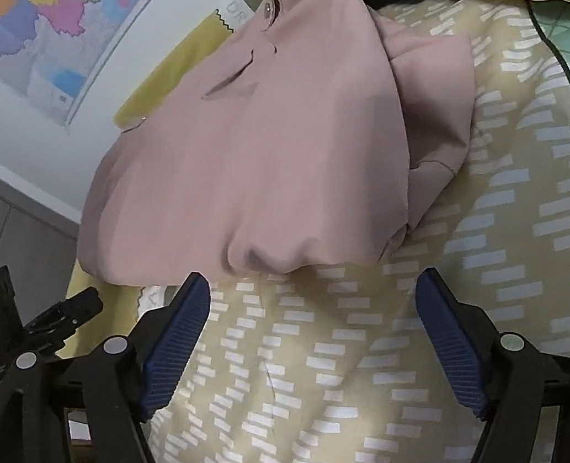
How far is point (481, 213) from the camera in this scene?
0.112 meters

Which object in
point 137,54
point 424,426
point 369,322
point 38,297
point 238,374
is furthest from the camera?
point 38,297

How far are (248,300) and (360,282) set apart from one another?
0.223ft

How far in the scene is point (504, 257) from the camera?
0.324 feet

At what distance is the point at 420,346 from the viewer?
10.7 cm

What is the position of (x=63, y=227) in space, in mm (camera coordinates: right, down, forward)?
(-976, 12, 1273)

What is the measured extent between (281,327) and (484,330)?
3.92 inches

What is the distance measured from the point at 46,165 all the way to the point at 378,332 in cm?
127.1

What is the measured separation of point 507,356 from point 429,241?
0.065m

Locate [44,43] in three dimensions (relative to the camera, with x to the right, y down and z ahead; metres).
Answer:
(-0.524, -0.370, 0.506)

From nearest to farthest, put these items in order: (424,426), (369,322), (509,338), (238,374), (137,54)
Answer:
(509,338)
(424,426)
(369,322)
(238,374)
(137,54)

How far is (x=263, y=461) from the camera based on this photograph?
0.130m

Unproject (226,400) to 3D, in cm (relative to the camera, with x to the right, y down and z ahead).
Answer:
(-3.2, 8.9, 16.2)

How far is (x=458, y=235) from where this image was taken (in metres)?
0.116

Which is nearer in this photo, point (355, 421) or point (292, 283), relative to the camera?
point (355, 421)

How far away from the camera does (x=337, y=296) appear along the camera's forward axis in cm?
14.3

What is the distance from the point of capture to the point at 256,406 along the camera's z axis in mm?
147

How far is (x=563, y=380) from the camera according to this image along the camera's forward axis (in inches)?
2.18

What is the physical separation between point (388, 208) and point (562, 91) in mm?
91

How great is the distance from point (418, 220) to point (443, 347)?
56 mm

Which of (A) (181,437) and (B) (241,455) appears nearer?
(B) (241,455)

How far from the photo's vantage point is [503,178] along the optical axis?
109 mm

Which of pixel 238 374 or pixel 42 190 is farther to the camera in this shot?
pixel 42 190
